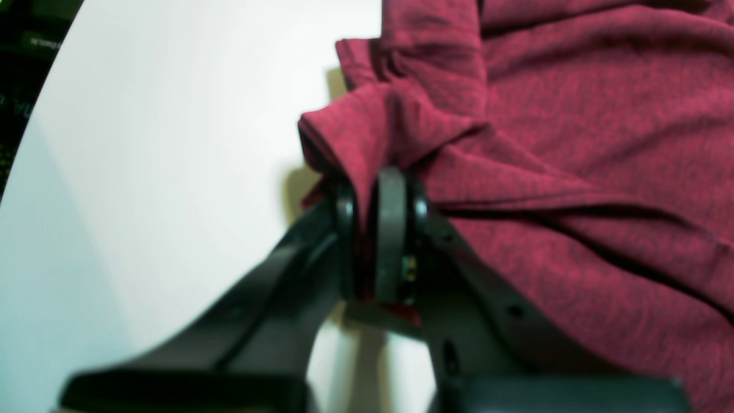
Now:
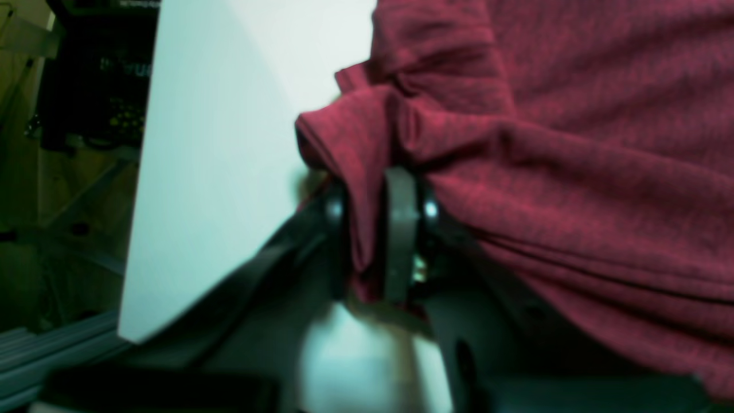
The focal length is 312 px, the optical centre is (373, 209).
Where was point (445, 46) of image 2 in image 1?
moved
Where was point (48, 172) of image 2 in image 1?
out of view
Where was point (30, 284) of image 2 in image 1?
out of view
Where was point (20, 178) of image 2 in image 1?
out of view
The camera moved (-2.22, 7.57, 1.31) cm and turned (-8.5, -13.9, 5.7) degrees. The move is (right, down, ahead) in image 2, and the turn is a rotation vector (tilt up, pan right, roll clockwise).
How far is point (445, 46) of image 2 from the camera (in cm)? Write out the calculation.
Match in image 1: it moved, so can't triangulate
Depth by eye ≈ 10.9 cm
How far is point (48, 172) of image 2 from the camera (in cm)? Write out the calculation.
Match in image 1: out of view, so can't triangulate
Depth by eye ≈ 116.8 cm
